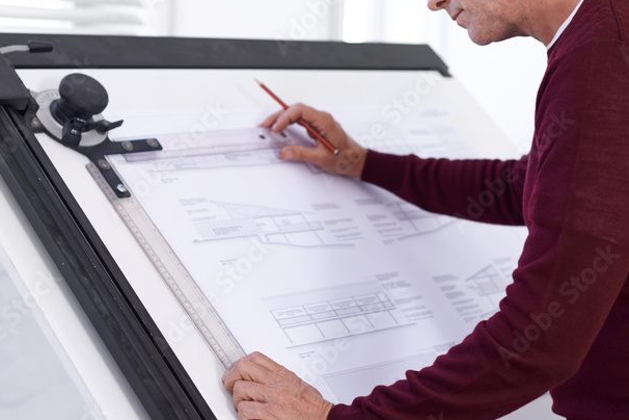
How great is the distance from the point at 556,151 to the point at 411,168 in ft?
1.68

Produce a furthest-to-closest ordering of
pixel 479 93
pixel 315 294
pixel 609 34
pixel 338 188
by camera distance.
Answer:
1. pixel 479 93
2. pixel 338 188
3. pixel 315 294
4. pixel 609 34

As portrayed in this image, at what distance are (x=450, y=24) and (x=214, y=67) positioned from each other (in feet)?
5.45

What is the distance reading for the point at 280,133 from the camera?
1230mm

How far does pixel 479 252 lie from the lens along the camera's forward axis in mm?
1300

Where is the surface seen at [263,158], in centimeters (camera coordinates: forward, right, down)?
(116, -8, -8)

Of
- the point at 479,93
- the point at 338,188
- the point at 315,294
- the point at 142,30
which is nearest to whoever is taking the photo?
the point at 315,294

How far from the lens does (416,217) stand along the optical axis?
1.28 m

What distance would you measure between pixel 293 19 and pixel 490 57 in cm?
72

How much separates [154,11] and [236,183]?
1.07 m

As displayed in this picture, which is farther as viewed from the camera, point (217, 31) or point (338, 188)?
point (217, 31)

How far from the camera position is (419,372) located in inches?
32.2

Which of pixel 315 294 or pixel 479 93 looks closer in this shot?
pixel 315 294

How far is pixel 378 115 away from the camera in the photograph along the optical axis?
1407 millimetres

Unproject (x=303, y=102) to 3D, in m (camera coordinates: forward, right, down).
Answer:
(1.31, -0.02, -0.19)

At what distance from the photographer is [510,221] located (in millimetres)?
1290

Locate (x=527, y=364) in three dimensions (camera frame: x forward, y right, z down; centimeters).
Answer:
(77, 21, 15)

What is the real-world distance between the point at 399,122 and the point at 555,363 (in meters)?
0.73

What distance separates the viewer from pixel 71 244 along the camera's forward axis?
820 millimetres

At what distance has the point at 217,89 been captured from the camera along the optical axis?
3.98 feet

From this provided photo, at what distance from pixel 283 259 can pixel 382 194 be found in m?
0.30

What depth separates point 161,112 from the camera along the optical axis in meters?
1.11

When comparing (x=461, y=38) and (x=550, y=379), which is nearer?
(x=550, y=379)
